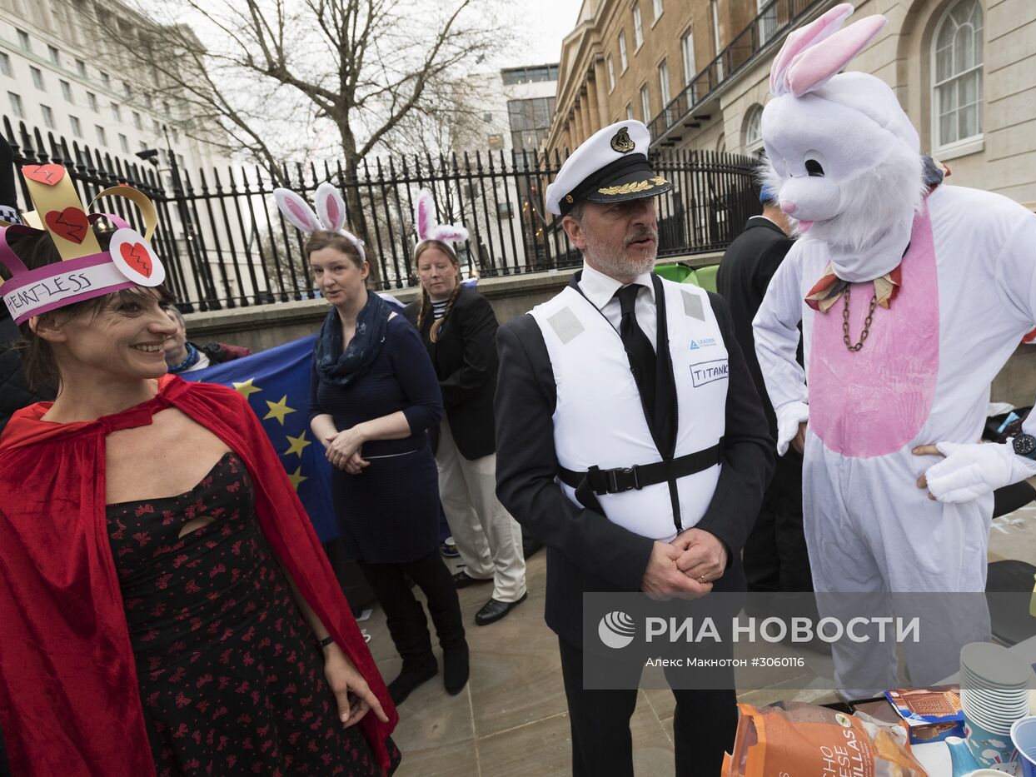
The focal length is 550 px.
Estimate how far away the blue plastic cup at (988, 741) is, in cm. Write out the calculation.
Edge pixels: (1013, 719), (1013, 774)
Physical span: about 11.8 cm
Span in pixels = 774 - 719 = 55 px
Distance = focal length * physical span / span in pixels = 550 * 11.8 / 55 = 118.0 cm
